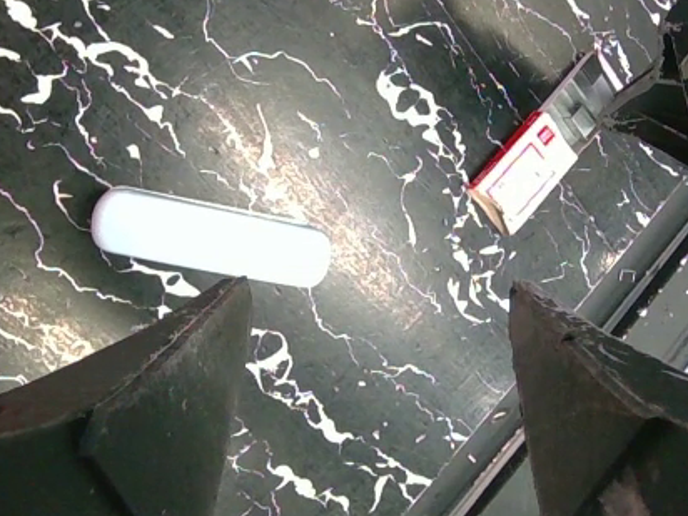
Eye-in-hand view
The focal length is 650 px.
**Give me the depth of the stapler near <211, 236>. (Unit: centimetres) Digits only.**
28.9

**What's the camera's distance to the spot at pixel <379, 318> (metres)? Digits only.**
0.375

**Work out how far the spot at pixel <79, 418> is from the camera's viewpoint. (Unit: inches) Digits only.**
3.0

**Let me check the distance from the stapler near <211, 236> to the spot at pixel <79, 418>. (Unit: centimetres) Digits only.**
21.7

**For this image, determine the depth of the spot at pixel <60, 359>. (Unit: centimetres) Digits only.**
32.1

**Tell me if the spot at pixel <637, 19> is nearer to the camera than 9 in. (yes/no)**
no

